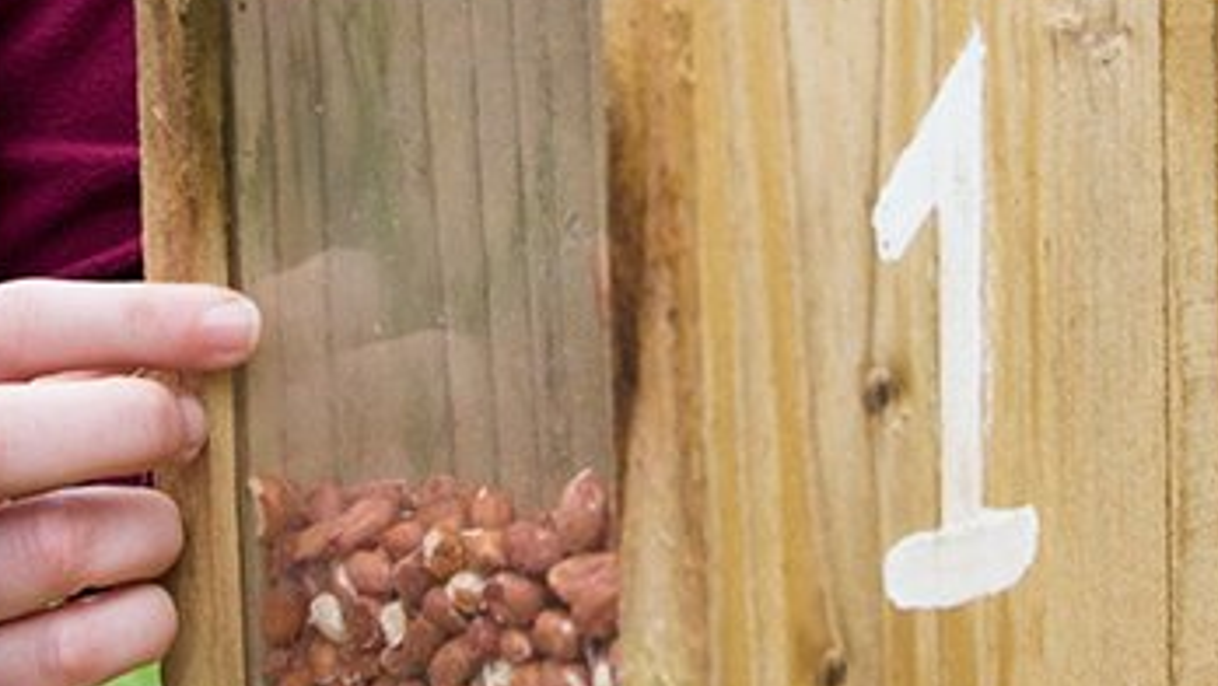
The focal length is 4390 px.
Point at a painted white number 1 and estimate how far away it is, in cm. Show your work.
Location: (960, 351)
Edges: (960, 603), (974, 29)
Span in pixels = sqrt((974 - 960)**2 + (603 - 29)**2) = 574 px
Physical span ~ 10.6 cm
Distance = focal length * physical span / span in pixels = 4390 * 10.6 / 574 = 81.1 cm
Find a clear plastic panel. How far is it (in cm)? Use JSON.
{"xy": [432, 414], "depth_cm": 87.6}
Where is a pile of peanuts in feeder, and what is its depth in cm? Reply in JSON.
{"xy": [449, 677], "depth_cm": 86.1}
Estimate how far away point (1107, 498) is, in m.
0.844
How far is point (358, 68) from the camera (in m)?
0.897
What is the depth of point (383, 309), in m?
0.889
